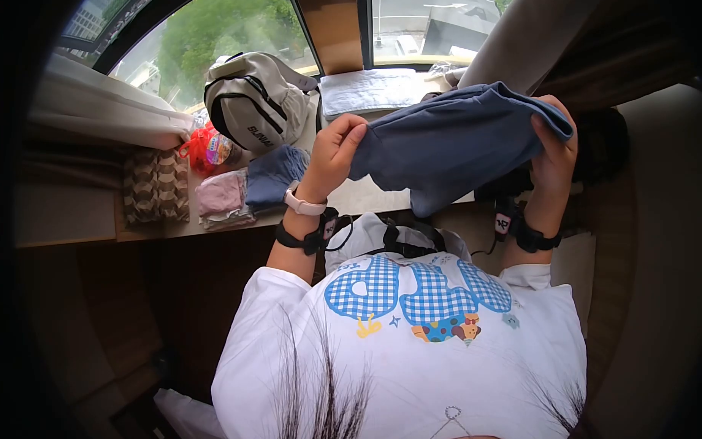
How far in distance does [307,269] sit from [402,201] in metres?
0.58

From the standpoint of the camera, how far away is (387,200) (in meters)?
0.86

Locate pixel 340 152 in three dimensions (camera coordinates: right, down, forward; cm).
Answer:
(-1.3, -7.8, 26.6)

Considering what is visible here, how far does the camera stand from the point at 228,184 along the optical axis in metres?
0.83

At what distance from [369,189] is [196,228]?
0.83 m

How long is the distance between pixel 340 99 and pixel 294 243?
2.241ft

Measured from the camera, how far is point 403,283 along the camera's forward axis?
0.777 feet

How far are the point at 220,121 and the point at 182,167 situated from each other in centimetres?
45.8

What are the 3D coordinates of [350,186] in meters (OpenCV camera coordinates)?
(-0.003, -0.122, 0.855)

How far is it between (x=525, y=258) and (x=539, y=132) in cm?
19.3

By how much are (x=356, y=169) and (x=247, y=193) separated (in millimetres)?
588

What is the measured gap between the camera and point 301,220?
0.31 meters

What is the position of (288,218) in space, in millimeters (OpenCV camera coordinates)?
(-85, -1, 312)

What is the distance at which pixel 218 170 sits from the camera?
34.96 inches

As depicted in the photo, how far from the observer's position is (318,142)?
0.27 m

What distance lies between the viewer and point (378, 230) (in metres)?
0.47

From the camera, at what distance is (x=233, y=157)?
2.845ft

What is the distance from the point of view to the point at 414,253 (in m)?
0.39
